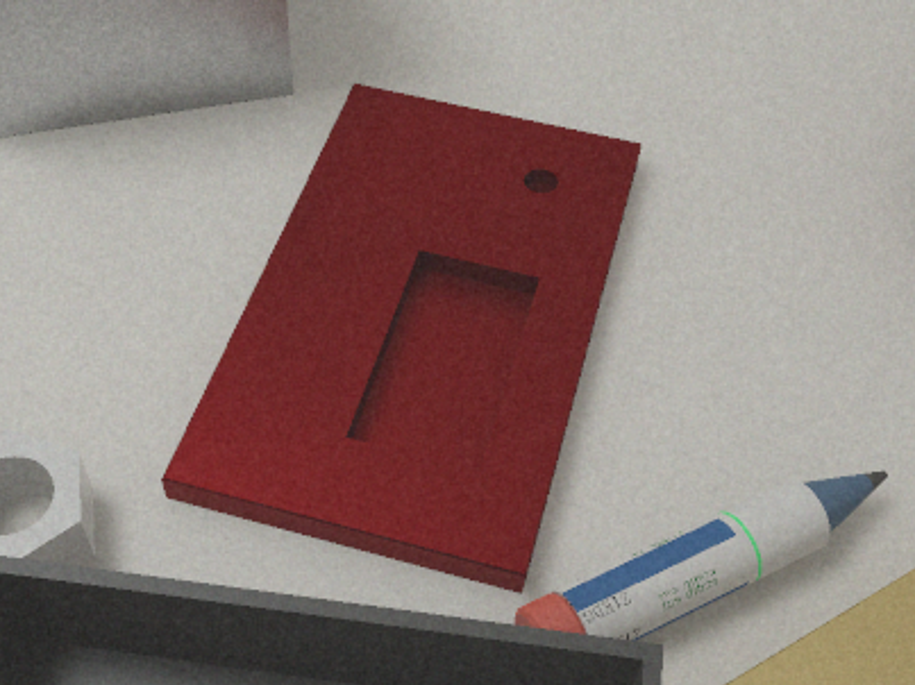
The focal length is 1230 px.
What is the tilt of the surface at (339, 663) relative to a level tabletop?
90°.
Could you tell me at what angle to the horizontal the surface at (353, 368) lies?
0°.
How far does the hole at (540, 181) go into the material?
0.5 centimeters.
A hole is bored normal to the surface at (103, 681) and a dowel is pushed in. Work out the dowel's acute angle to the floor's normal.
0°.
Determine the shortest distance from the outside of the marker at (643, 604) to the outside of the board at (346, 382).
0.7 centimeters.
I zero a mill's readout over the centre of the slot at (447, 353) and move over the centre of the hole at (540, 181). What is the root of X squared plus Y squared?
6.8 centimeters.
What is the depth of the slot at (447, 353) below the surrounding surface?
0.7 centimeters.
